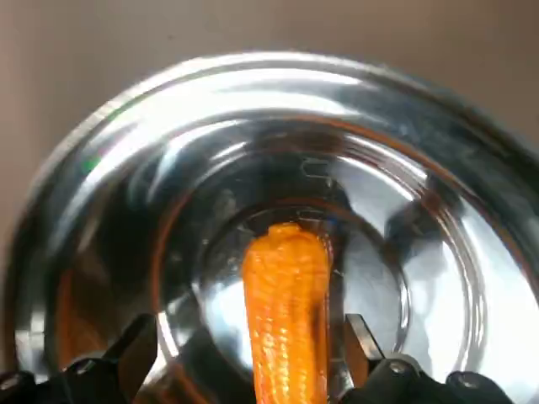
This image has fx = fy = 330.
**Work out how far left or right the orange corn at x=285, y=263 is from the claw.**
Right by 1.6 centimeters.

**What forward advance puts the fingertips level with the orange corn at x=285, y=263?**
About 2.1 centimeters.

